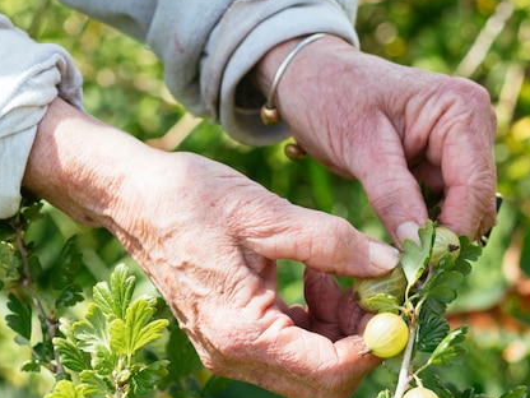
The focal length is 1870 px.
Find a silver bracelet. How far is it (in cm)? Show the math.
Position in the image: (277, 78)
Opposite edges: (263, 121), (314, 33)
Apparent span = √((314 − 263)² + (121 − 33)²) = 102 px
Actual span ≈ 5.7 cm
Depth = focal length × actual span ÷ apparent span = 1870 × 5.7 ÷ 102 = 104.5 cm
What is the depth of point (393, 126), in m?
0.965
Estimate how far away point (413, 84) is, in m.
0.955
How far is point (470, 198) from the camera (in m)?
0.923
